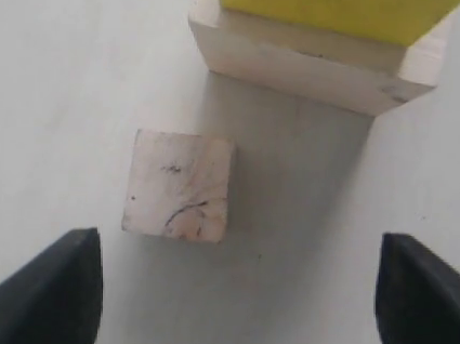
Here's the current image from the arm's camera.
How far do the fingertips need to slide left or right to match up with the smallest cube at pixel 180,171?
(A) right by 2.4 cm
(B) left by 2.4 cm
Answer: (B)
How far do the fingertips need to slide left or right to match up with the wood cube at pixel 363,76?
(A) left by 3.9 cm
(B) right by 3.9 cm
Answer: (B)
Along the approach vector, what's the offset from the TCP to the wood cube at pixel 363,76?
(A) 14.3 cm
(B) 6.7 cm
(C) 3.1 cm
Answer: (B)
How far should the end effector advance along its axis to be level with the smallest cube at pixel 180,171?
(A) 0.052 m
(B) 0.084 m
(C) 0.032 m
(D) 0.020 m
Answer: (B)
